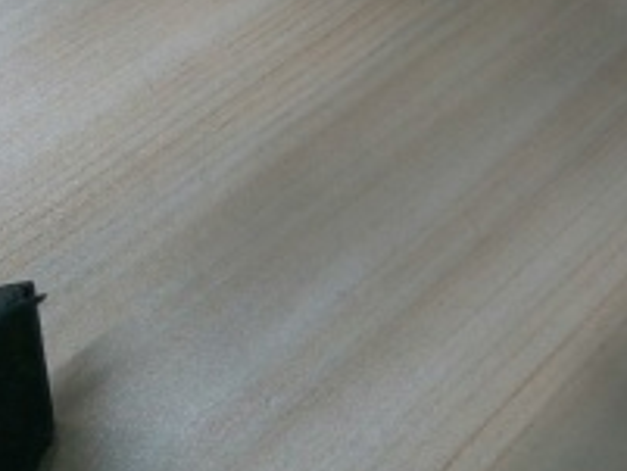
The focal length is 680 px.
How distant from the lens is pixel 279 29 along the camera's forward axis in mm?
135

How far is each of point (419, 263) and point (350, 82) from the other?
39mm

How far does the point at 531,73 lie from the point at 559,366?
0.058 m

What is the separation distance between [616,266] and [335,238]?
0.153 feet

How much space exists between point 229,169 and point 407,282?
0.121 feet

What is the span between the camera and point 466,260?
0.112m

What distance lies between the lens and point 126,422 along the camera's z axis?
99mm

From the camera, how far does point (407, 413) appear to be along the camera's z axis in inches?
3.93

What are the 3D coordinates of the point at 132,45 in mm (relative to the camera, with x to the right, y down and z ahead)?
(-35, -37, 133)

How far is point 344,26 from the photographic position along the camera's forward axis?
0.444 feet

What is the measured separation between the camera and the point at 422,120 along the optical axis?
0.125 metres

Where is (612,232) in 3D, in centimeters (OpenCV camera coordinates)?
(5.1, -0.1, 11.4)

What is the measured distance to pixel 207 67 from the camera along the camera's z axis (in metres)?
0.131

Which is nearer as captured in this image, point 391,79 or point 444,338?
point 444,338

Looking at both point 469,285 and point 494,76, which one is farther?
point 494,76

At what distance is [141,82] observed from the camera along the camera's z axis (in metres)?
0.129

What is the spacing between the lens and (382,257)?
0.112 meters

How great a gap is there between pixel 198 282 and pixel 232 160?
0.024 metres

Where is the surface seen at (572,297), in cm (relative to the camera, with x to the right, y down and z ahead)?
(4.2, 1.0, 10.8)

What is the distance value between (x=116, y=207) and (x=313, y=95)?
0.136 feet
